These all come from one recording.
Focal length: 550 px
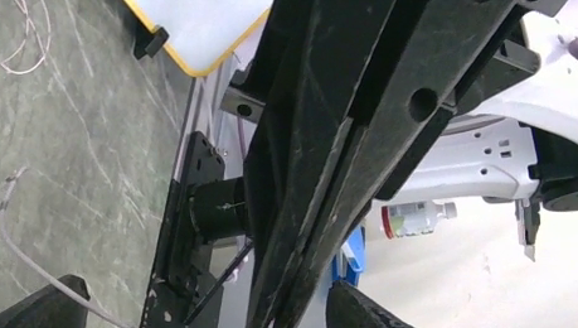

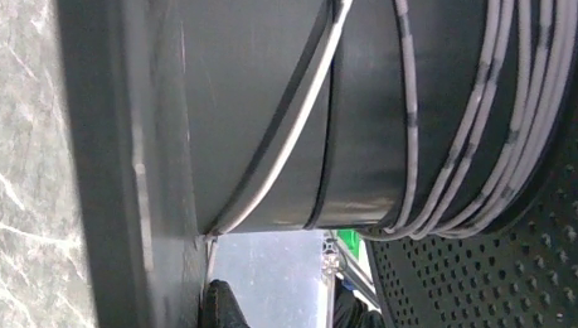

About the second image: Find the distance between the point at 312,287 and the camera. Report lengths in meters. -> 0.859
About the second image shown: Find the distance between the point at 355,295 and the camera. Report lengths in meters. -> 1.092
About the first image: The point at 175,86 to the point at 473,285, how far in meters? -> 1.633
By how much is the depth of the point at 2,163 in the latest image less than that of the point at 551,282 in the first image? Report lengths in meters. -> 1.558
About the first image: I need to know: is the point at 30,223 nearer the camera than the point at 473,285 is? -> yes
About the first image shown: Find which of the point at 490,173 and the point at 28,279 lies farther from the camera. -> point at 490,173
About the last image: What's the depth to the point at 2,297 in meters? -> 0.327
